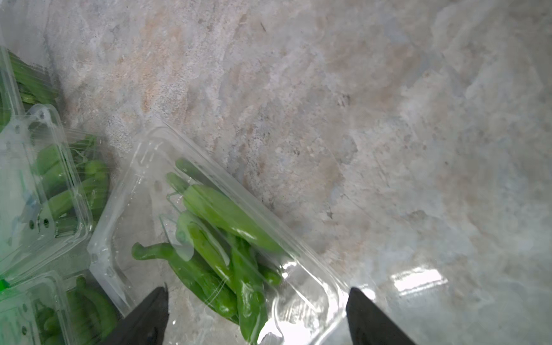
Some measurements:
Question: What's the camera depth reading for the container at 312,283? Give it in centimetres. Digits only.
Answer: 18.2

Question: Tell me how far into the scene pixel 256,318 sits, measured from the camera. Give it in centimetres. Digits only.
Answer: 15.9

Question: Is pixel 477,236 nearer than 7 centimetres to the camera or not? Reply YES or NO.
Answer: NO

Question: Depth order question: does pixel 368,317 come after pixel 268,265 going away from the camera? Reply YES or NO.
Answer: NO

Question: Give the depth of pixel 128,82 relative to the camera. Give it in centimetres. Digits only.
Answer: 23.4

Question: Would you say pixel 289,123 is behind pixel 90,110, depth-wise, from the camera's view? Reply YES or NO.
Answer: NO

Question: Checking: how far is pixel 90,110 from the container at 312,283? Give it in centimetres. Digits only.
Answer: 31.8

